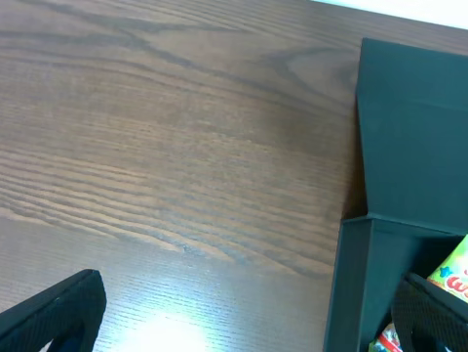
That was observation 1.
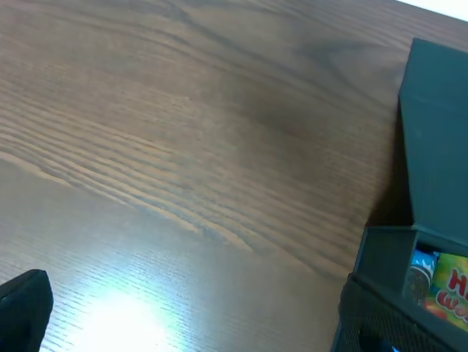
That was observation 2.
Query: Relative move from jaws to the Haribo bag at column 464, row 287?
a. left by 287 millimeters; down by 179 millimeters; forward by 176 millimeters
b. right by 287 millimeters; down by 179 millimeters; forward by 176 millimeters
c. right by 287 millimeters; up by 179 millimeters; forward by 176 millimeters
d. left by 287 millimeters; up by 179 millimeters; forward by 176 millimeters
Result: b. right by 287 millimeters; down by 179 millimeters; forward by 176 millimeters
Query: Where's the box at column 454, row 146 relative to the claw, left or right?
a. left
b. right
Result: b. right
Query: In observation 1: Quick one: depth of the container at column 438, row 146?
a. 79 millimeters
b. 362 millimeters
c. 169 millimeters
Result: b. 362 millimeters
